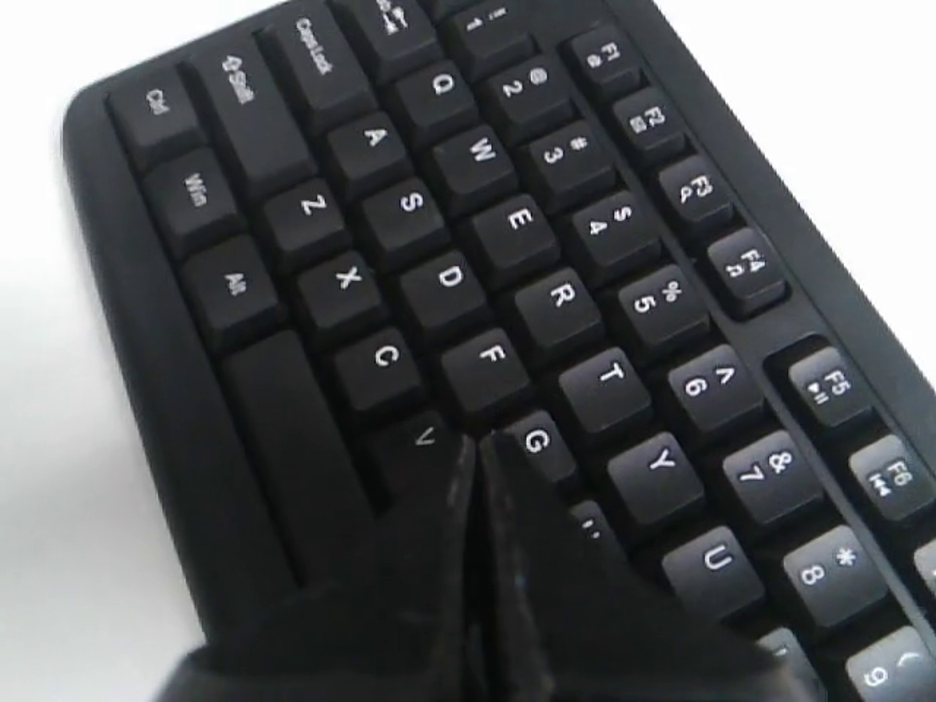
In which lateral direction, left or right, does the keyboard near (388, 227) sit relative to the gripper? Tell me briefly. Answer: Left!
How far ahead of the fingertips, in the direction they point, is the keyboard near (388, 227)? Give it in centimetres. Tell me briefly. Answer: Close to 4.9 centimeters.
